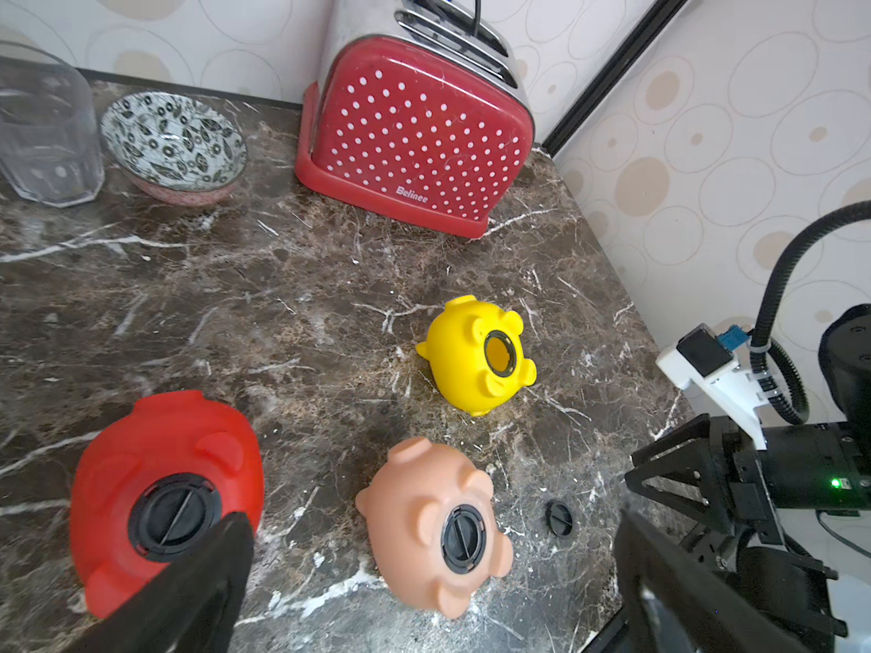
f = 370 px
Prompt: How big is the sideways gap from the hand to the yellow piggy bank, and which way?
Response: Close to 0.049 metres right.

